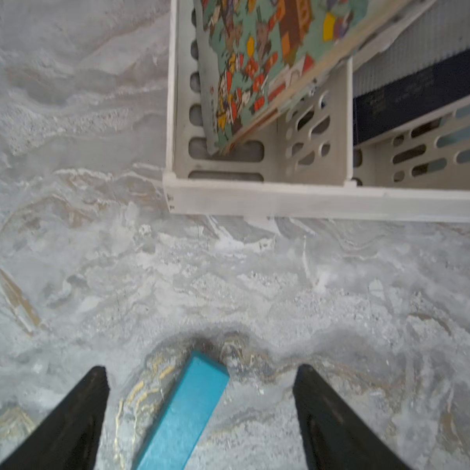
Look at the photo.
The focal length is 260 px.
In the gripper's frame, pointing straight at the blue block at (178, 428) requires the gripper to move down.
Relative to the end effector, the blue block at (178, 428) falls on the left.
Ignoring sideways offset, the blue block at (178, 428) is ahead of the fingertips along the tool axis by 4.3 centimetres.
